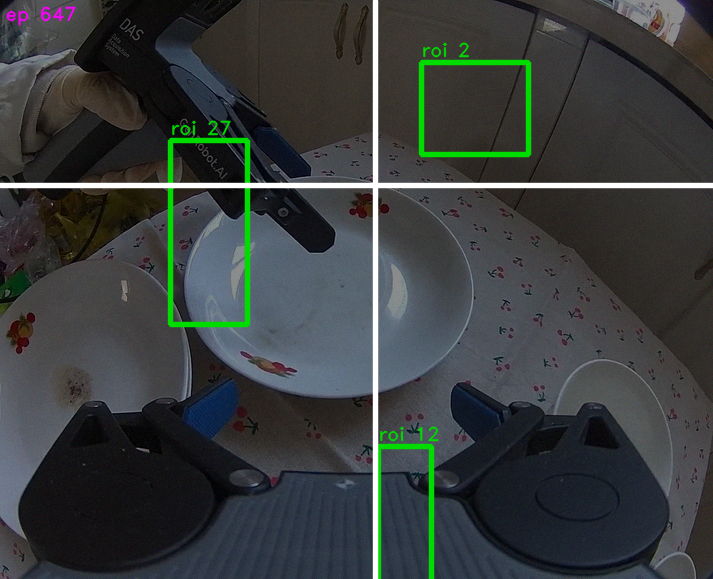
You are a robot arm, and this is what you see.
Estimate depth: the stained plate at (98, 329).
About 17.0 cm.
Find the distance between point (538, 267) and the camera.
About 25.9 cm.
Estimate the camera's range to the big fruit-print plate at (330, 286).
About 22.7 cm.
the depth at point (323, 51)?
About 60.2 cm.
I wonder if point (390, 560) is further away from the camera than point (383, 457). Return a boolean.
False
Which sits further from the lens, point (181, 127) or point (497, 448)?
Point (181, 127).
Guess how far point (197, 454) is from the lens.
About 6.2 cm.
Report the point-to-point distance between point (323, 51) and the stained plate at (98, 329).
About 75.3 cm.
